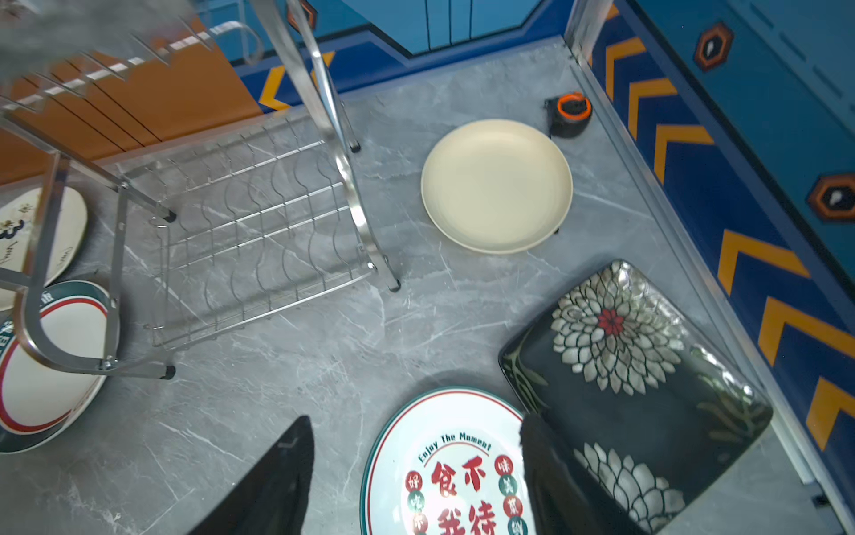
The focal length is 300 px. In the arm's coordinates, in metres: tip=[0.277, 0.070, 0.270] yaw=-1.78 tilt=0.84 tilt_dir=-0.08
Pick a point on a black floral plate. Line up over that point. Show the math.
Black floral plate: pixel (633, 370)
Going straight down, the gripper lands at: (448, 396)
Offset right in the image ≈ 0.199 m
Offset up in the image ≈ 0.023 m
Image right, in the arm's axes = (cos(yaw), sin(yaw)) = (cos(-1.78), sin(-1.78)) = (-0.208, -0.978)
Image up, in the arm's axes = (-sin(yaw), cos(yaw)) = (0.978, -0.208)
Move = offset right × image right + offset up × image up = 0.199 × (-0.208, -0.978) + 0.023 × (0.978, -0.208) = (-0.019, -0.199) m
Target = tip + move = (0.277, 0.070) + (-0.019, -0.199) = (0.258, -0.129) m
Length of the move = √((-0.019)² + (-0.199)²) = 0.200 m
Lined up already (within 0.02 m)? 0.200 ≥ 0.02, so no
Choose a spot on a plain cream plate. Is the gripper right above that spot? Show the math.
Plain cream plate: pixel (497, 185)
Going straight down, the gripper lands at: (448, 396)
Offset right in the image ≈ 0.079 m
Offset up in the image ≈ 0.255 m
Image right, in the arm's axes = (cos(yaw), sin(yaw)) = (cos(-1.78), sin(-1.78)) = (-0.208, -0.978)
Image up, in the arm's axes = (-sin(yaw), cos(yaw)) = (0.978, -0.208)
Move = offset right × image right + offset up × image up = 0.079 × (-0.208, -0.978) + 0.255 × (0.978, -0.208) = (0.233, -0.130) m
Target = tip + move = (0.277, 0.070) + (0.233, -0.130) = (0.510, -0.060) m
Length of the move = √(0.233² + (-0.130)²) = 0.267 m
Lined up (within 0.02 m)? 0.267 ≥ 0.02, so no
